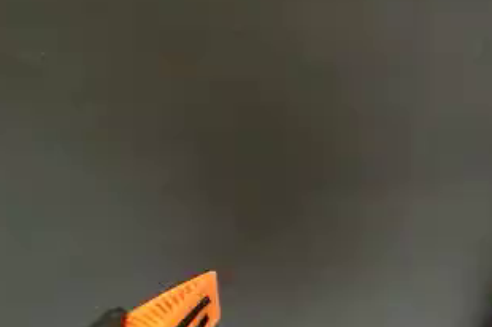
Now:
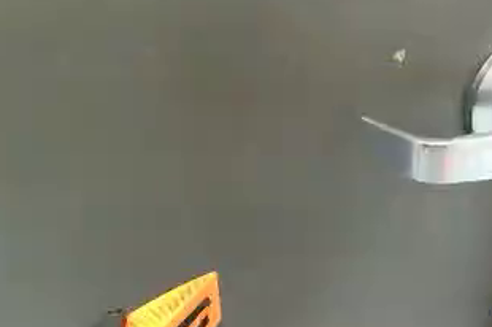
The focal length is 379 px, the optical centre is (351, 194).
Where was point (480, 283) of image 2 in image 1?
out of view
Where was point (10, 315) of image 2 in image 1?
[152, 64]
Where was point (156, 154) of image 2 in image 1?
out of view
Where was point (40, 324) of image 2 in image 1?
[174, 79]
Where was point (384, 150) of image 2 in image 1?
out of view
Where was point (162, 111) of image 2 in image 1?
out of view
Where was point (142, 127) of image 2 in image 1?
out of view
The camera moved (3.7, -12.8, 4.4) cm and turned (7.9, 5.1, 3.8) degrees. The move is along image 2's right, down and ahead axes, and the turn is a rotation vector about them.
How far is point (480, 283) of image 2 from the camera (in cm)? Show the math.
Match in image 1: out of view, so can't triangulate
Depth by eye ≈ 34.7 cm
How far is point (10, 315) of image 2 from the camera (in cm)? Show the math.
Match in image 1: (152, 64)
Lens distortion: too large to triangulate
Depth by eye ≈ 24.3 cm
